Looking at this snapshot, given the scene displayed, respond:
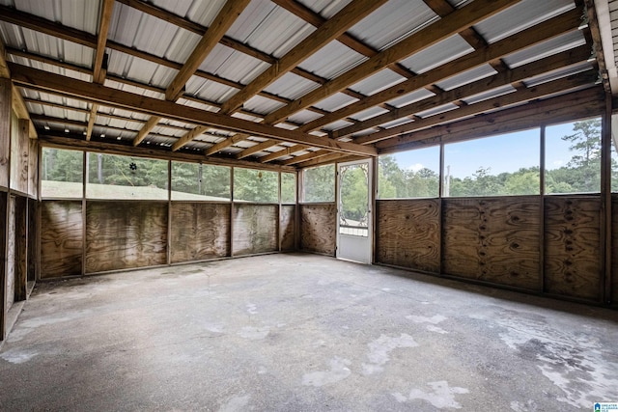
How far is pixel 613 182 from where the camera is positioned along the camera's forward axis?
3324mm

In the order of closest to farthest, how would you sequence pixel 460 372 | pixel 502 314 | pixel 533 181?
pixel 460 372 → pixel 502 314 → pixel 533 181

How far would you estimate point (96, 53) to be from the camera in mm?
2477

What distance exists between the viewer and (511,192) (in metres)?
4.12

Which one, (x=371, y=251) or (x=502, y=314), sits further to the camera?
(x=371, y=251)

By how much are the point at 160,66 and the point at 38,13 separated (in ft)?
2.97

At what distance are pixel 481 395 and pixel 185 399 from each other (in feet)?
6.25

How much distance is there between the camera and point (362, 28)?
222 centimetres

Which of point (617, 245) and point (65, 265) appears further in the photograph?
point (65, 265)

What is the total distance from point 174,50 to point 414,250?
4917mm

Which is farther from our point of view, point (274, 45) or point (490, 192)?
point (490, 192)

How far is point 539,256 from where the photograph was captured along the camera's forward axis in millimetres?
3779

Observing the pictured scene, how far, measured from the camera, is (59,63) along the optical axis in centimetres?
263

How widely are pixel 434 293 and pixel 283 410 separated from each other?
9.81 feet

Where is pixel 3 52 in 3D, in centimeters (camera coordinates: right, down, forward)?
(-260, -130, 227)

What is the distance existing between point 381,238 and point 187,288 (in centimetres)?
393

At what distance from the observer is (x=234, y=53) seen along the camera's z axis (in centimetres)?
257

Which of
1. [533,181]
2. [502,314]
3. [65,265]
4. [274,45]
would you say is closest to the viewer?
[274,45]

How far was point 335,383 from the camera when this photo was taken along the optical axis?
186 cm

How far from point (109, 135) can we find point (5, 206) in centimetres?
314

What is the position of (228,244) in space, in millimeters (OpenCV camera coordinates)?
(-2020, 967, 6703)

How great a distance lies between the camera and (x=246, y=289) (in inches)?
159

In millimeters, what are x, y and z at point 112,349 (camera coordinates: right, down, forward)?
(-1697, 1242, 2311)
